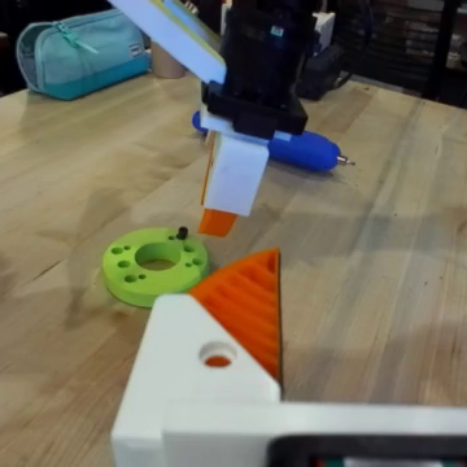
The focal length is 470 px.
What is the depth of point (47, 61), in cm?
66.8
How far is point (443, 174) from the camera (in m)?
0.663
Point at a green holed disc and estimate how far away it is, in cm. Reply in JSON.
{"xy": [148, 247], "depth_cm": 41.9}
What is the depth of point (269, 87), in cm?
31.6
